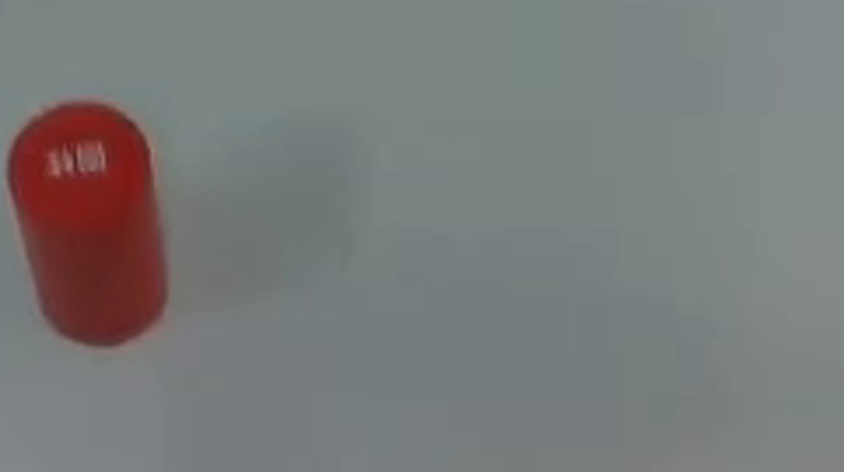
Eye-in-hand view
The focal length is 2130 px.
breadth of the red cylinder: 27mm
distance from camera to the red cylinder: 426mm
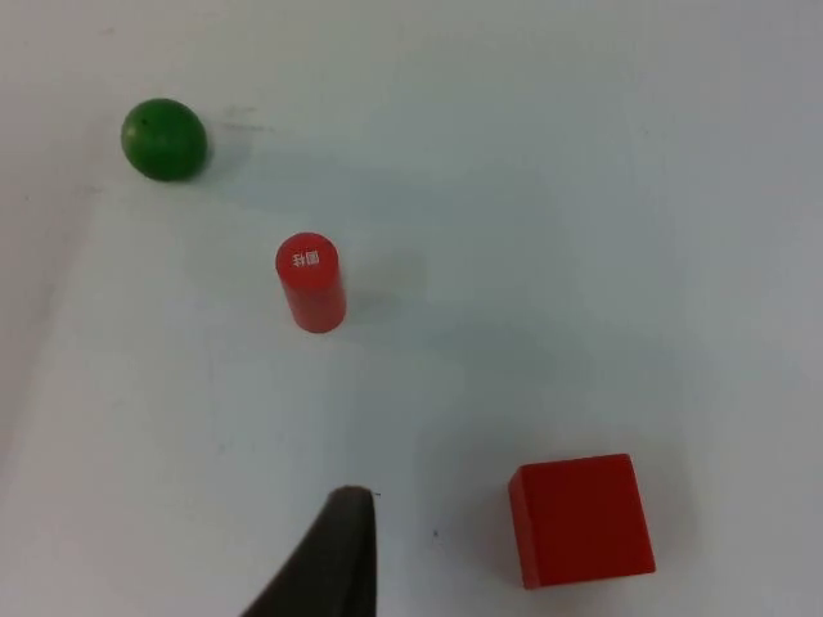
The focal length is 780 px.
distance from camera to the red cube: 325mm
